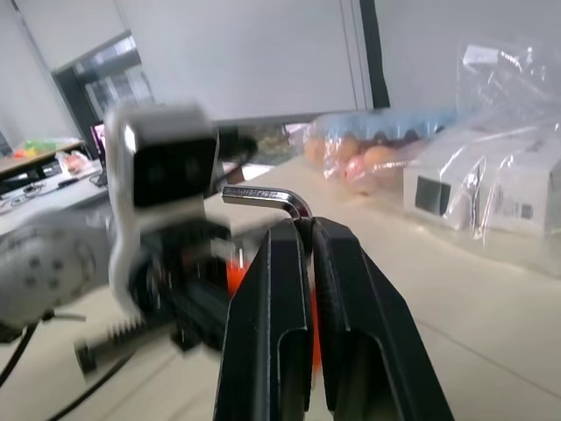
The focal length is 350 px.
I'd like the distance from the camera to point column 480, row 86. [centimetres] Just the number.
45.2
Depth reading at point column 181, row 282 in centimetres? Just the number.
15.8
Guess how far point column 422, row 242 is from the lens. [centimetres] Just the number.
38.0
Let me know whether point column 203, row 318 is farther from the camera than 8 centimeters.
Yes.
